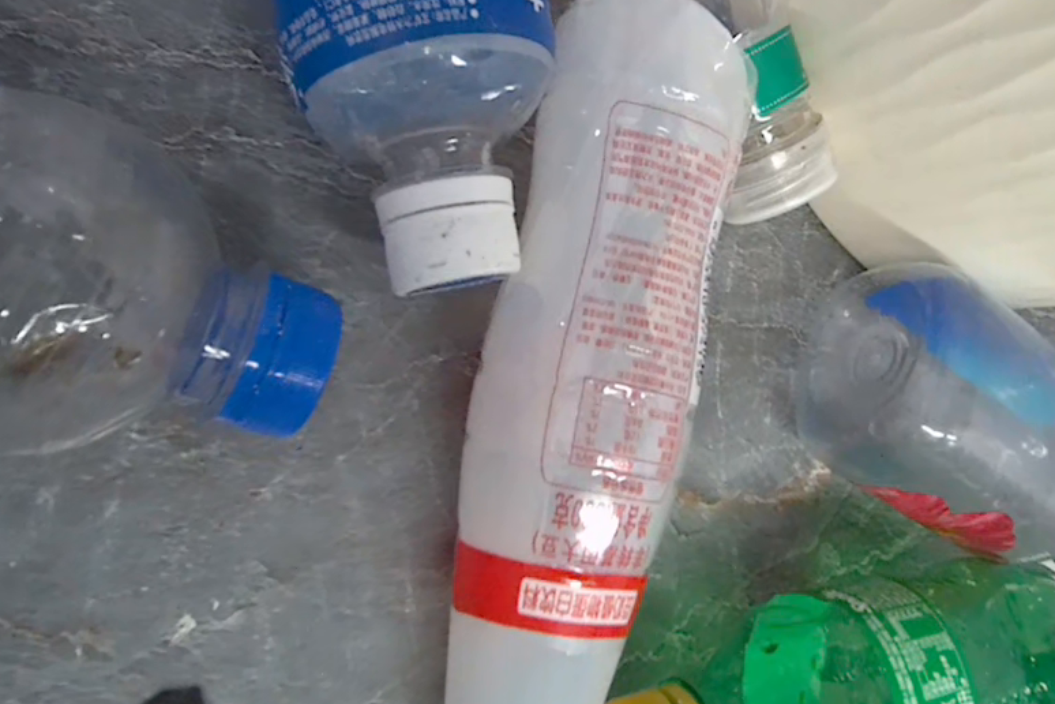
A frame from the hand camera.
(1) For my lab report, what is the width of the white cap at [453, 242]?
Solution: About 2.9 cm
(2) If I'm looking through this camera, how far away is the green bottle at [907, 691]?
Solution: About 23.7 cm
